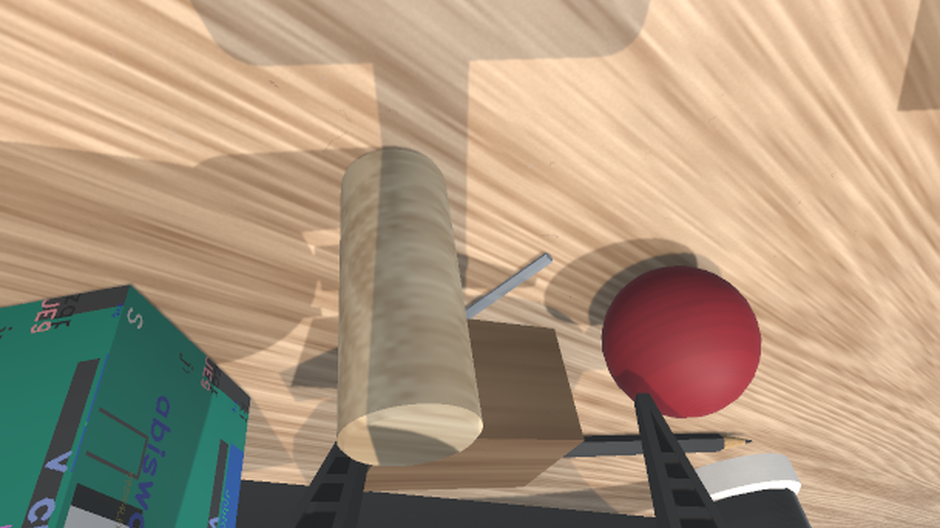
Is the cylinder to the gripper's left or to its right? left
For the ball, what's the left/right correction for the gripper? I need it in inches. 1.7 inches to the right
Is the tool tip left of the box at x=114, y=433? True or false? false
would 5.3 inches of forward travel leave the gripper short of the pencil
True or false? false
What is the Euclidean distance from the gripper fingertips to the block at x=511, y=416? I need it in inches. 0.7 inches
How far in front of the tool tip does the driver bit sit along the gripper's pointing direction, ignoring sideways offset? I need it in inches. 1.2 inches
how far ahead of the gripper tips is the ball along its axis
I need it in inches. 0.3 inches
